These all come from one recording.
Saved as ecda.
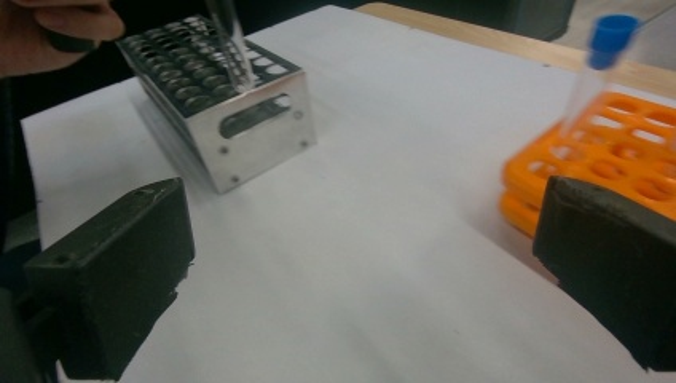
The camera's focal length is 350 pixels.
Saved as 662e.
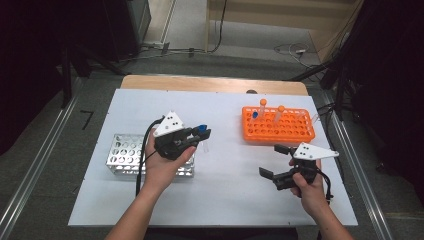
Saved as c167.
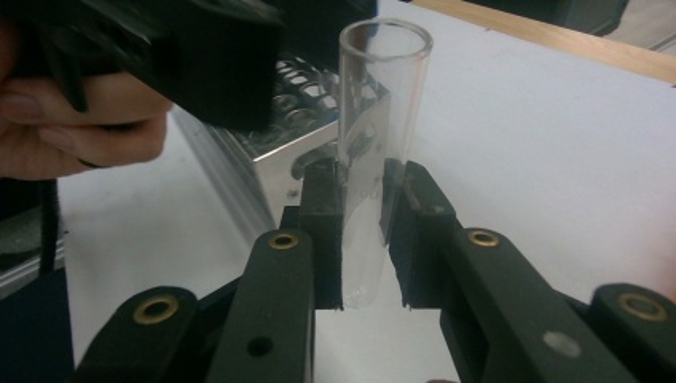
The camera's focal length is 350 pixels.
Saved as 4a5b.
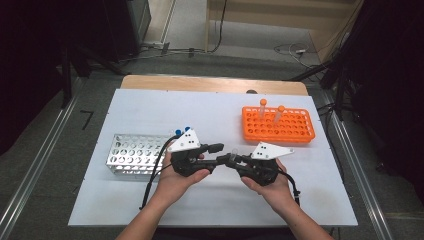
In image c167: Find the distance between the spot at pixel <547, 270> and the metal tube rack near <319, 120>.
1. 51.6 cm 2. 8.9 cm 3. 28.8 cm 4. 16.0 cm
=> 4
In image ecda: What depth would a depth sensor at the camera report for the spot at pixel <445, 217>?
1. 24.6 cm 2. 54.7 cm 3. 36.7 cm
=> 1
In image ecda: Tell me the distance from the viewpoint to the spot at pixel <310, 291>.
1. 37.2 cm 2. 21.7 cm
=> 2
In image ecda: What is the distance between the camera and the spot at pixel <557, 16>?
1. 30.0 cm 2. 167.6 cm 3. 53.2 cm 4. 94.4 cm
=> 2
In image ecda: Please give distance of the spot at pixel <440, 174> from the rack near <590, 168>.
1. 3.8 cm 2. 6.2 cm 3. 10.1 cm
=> 3
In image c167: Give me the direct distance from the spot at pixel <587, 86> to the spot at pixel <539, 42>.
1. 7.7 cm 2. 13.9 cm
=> 2
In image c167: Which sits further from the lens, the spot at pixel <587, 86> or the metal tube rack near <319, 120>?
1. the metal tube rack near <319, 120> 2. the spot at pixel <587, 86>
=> 2
